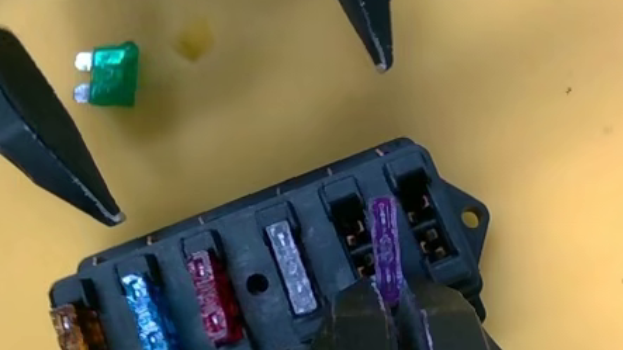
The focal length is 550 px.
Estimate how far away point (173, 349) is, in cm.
11.3
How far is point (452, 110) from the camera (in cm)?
14.8
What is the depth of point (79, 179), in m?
0.121
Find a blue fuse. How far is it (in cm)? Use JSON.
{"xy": [153, 326], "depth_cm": 11.2}
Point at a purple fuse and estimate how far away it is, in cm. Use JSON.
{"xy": [386, 231], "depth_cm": 11.0}
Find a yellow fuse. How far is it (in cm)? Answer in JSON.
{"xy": [82, 340], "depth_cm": 11.4}
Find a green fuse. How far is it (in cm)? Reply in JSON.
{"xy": [110, 65], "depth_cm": 15.3}
